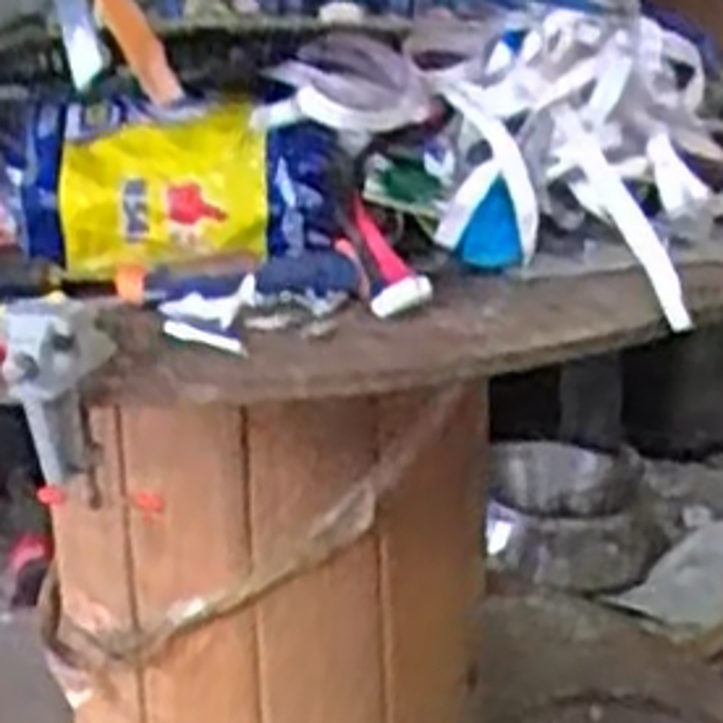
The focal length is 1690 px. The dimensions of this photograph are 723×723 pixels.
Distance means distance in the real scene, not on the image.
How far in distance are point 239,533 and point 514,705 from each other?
0.418m

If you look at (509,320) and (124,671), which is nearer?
(509,320)

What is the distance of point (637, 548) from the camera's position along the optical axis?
5.121 feet

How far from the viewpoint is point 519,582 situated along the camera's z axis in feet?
5.023

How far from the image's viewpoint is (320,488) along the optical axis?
1.006 metres

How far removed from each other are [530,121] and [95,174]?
0.220 m

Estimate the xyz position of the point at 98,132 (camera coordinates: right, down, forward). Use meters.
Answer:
(-0.134, -0.115, 0.869)

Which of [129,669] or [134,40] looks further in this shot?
[129,669]

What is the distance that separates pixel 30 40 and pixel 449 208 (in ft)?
0.993

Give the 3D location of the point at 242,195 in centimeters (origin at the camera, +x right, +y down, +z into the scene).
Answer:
(-5.9, -8.1, 84.3)

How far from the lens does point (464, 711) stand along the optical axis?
3.615 ft

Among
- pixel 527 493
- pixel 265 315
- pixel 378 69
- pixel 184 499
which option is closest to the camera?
pixel 265 315

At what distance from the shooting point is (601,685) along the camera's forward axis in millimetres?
1352

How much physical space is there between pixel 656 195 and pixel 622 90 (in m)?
0.056

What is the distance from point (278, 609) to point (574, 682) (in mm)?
408

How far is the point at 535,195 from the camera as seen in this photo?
0.865m

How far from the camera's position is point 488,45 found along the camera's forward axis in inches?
35.16

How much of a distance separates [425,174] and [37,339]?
21.7 cm

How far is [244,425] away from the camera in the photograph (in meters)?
0.984

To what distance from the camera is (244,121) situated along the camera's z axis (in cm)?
85.3

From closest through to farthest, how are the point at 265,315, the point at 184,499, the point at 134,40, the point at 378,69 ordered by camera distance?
the point at 134,40, the point at 265,315, the point at 378,69, the point at 184,499

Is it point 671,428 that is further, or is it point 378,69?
point 671,428

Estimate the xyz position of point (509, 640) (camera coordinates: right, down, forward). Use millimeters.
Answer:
(125, 235, 1416)
